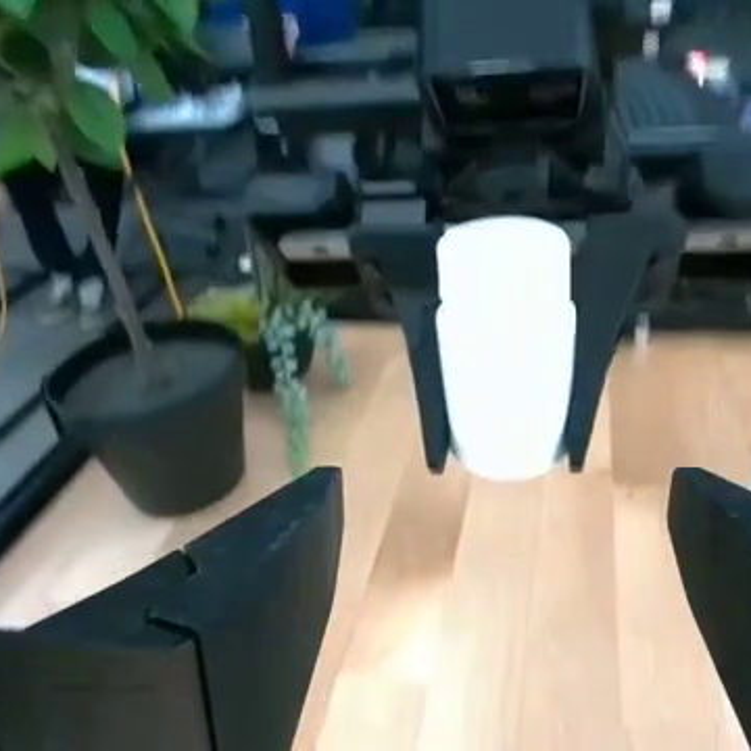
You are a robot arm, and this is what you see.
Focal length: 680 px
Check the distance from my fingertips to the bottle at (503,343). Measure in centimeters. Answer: 7.3 centimetres, roughly.
